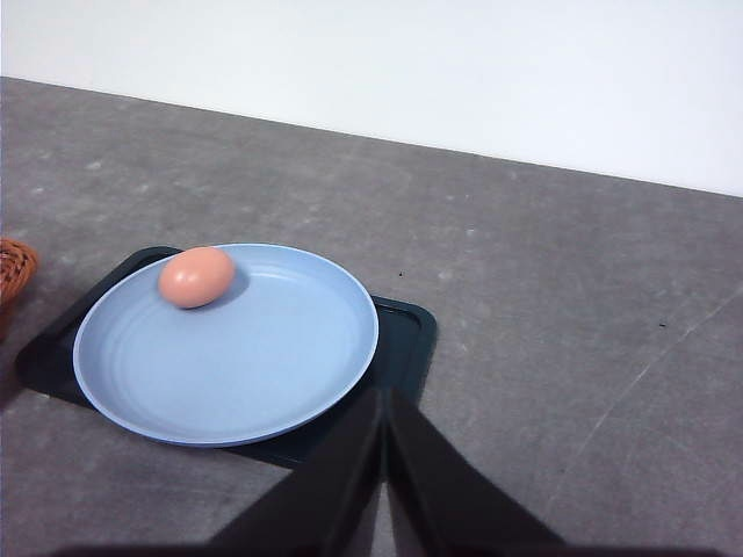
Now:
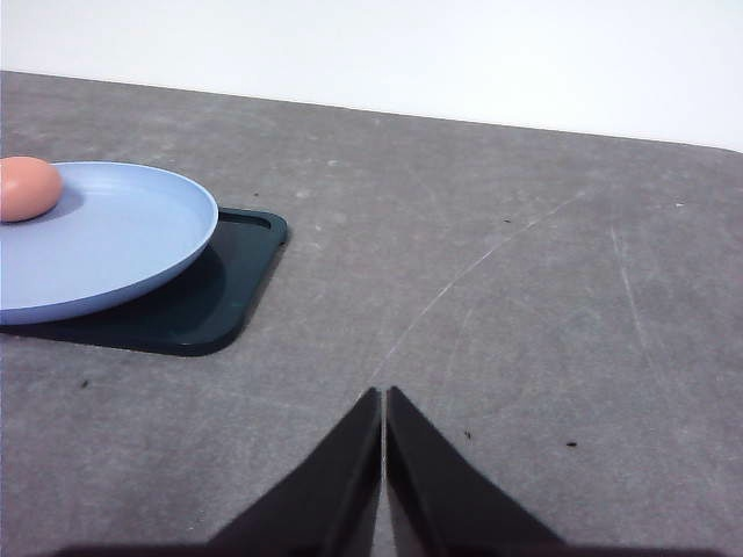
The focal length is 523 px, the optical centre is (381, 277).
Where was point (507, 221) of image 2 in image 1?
[663, 325]
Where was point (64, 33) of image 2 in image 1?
[216, 70]
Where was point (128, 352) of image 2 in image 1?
hidden
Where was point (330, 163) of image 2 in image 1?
[469, 233]
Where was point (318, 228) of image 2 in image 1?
[464, 323]
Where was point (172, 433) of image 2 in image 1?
out of view
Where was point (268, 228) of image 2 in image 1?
[418, 325]
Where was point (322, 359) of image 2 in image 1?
hidden
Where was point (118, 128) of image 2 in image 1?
[268, 181]
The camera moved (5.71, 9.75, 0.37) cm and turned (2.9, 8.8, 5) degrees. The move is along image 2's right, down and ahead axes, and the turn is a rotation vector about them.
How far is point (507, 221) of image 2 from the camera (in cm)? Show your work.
Same point in image 1: (663, 325)
Lens distortion: small
Without the rotation = (663, 325) rotated by (-2.9, -8.8, -5) degrees = (572, 328)
Shift in y = 328 - 221 = 107 px
Pixels from centre = 328 - 277 = 51 px
Depth = (focal length * move down - pixels from centre * move ahead) / shift = (523 * 9.75 - 51 * 0.37) / 107 = (5099.25 - 18.87) / 107 = 5080.38 / 107 = 47.5 cm
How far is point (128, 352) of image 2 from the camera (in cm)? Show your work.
Same point in image 1: hidden, so can't triangulate
Estimated depth: about 29.1 cm
